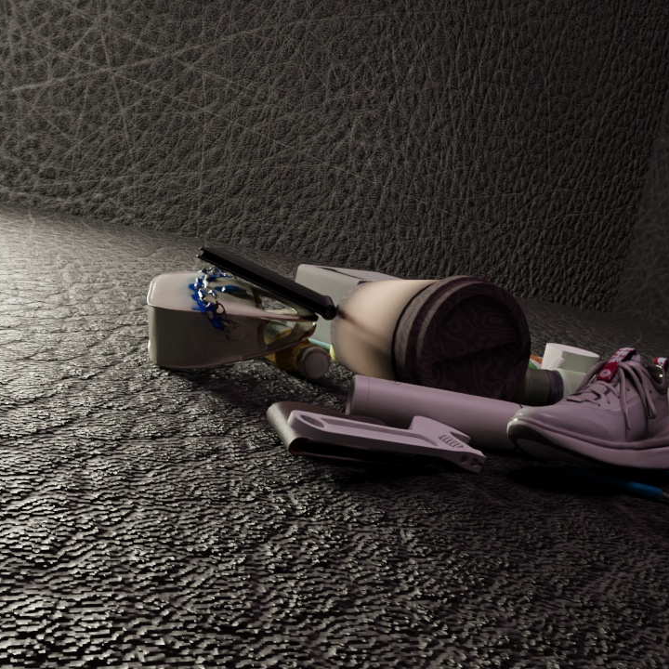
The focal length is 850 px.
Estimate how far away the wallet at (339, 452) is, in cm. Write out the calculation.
Edges: (274, 432), (422, 458)
Actual size across the view ≈ 13.8 cm
Apparent size = √((422 - 274)² + (458 - 432)²) = 150 px
Distance = focal length · actual size / apparent size = 850 · 13.8 / 150 = 78.2 cm
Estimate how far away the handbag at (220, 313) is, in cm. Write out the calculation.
Edges: (147, 336), (315, 316)
Actual size across the view ≈ 20.2 cm
Apparent size = √((315 - 147)² + (336 - 316)²) = 169 px
Distance = focal length · actual size / apparent size = 850 · 20.2 / 169 = 101.6 cm
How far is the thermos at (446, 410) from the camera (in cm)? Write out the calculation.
Edges: (346, 398), (507, 428)
Actual size across the view ≈ 17.3 cm
Apparent size = √((507 - 346)² + (428 - 398)²) = 164 px
Distance = focal length · actual size / apparent size = 850 · 17.3 / 164 = 89.7 cm
